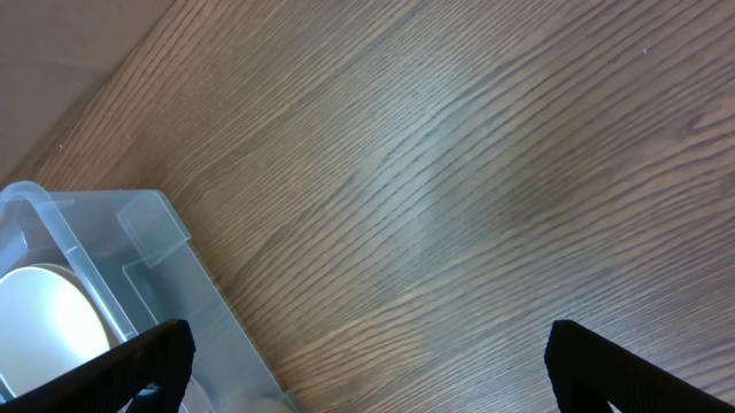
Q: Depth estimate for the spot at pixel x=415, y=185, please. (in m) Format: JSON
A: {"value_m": 0.341}
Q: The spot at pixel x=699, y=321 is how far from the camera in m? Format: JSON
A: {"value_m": 0.294}
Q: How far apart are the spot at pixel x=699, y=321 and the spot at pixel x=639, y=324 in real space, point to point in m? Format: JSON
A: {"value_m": 0.041}
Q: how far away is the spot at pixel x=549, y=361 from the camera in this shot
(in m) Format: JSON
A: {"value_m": 0.094}
